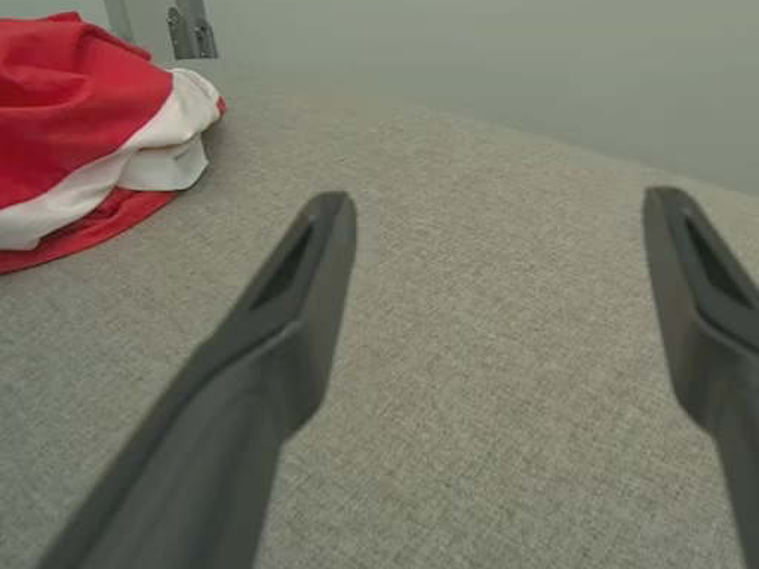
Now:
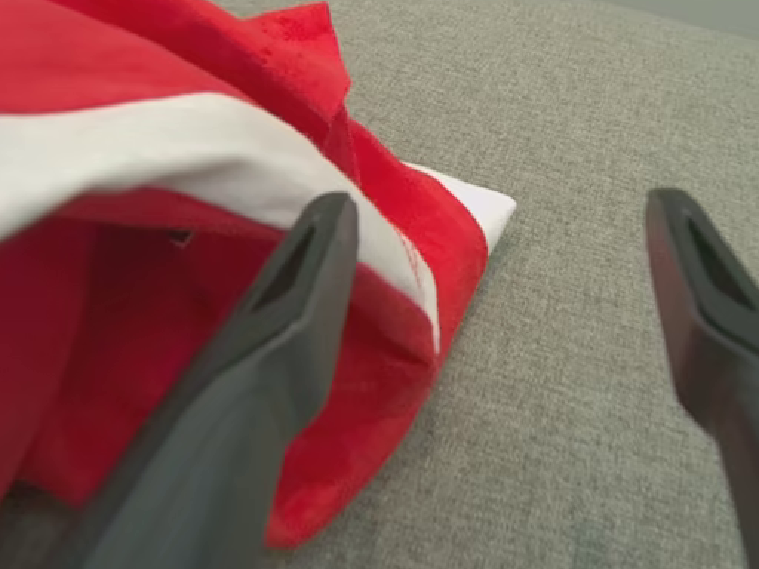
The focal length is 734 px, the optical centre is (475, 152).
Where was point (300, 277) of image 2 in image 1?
on the gripper
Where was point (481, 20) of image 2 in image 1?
out of view
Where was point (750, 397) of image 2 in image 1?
on the gripper
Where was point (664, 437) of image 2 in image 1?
out of view
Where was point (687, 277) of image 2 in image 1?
on the gripper
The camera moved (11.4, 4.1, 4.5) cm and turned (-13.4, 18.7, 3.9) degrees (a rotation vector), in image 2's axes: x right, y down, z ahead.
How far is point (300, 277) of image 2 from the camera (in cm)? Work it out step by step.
In image 1: it moves with the camera, so can't triangulate
Depth by eye ~ 8.8 cm
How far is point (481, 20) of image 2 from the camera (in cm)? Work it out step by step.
In image 1: out of view, so can't triangulate
Depth by eye ~ 31.2 cm
